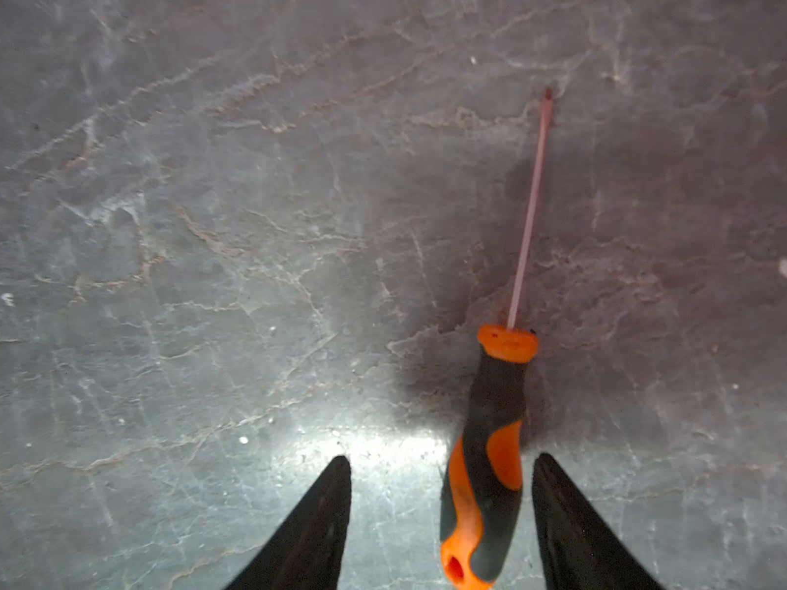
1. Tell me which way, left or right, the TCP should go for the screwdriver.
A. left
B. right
B
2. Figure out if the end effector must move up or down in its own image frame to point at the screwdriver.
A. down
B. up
A
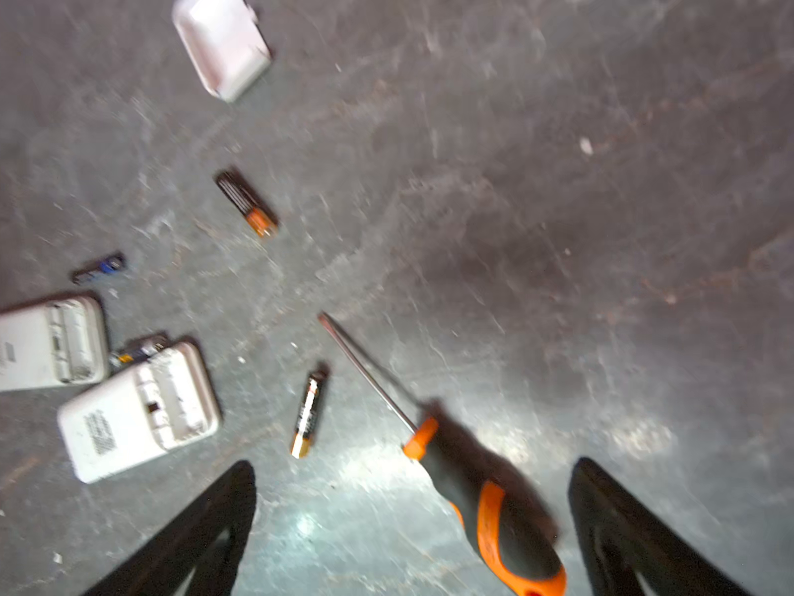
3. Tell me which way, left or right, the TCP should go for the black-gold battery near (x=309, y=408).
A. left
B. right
A
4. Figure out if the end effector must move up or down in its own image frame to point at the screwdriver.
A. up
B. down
B
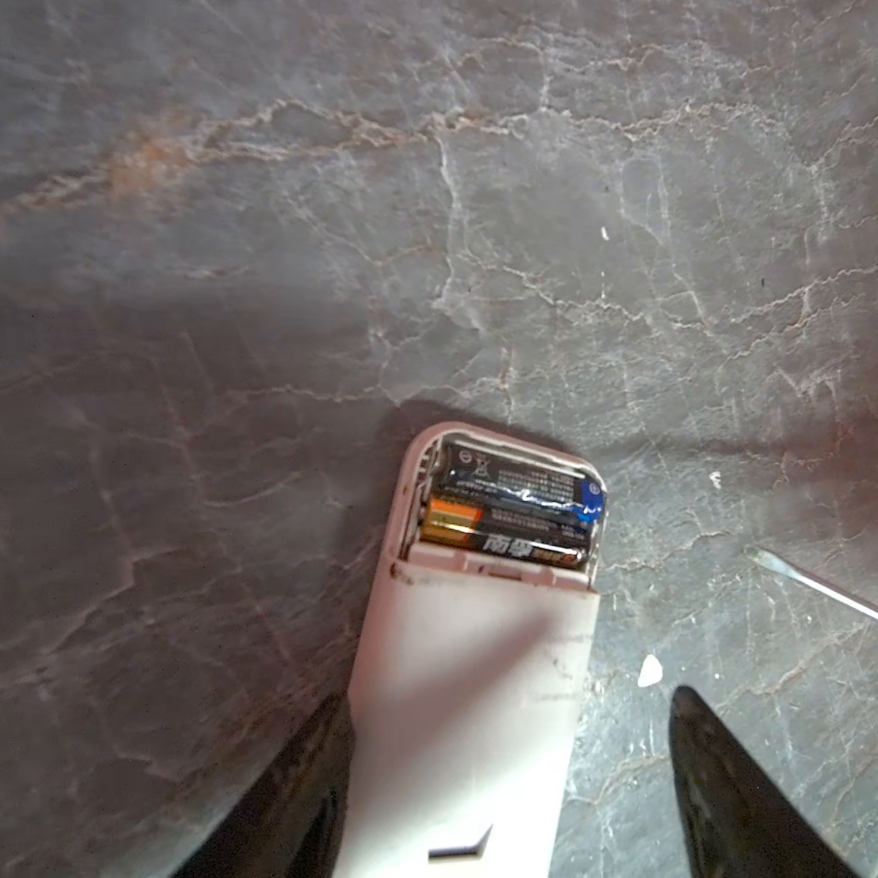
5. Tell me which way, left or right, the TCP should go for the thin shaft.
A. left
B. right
B
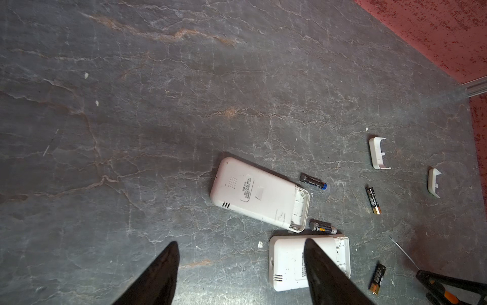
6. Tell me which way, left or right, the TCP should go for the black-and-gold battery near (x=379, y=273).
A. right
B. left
A
